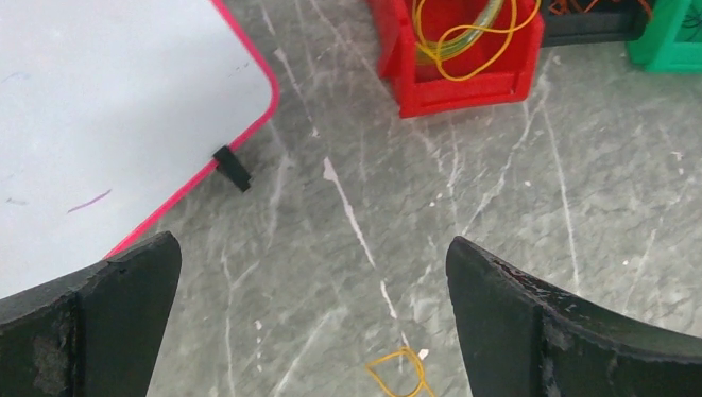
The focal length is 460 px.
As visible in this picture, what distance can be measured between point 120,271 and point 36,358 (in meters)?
0.032

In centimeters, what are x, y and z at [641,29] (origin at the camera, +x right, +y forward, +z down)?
(27.8, 44.4, -16.2)

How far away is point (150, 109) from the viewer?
0.985 feet

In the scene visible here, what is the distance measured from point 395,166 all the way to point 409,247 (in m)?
0.072

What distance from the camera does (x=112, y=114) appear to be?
0.947ft

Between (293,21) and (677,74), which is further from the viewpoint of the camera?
(677,74)

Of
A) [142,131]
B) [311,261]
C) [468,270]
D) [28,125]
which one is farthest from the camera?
[311,261]

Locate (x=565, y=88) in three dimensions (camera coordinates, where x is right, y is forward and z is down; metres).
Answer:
(0.210, 0.455, -0.108)

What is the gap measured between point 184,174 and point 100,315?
240mm

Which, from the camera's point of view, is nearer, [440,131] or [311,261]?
[311,261]

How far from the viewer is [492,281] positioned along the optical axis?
4.30 inches

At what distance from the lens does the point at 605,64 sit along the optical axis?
0.472 metres

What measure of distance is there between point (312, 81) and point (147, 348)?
0.325 m

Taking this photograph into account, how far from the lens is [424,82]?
1.240ft

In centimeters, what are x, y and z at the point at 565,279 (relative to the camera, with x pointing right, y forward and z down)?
(18.2, 39.8, 6.9)

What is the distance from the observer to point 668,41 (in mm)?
427

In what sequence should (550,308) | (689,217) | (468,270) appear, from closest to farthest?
(550,308), (468,270), (689,217)

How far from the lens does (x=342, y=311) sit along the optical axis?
359 mm

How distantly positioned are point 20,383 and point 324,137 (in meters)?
0.338

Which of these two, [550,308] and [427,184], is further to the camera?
[427,184]

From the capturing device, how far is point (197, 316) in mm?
340

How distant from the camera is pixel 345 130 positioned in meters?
0.403

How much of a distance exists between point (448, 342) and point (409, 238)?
8.7cm
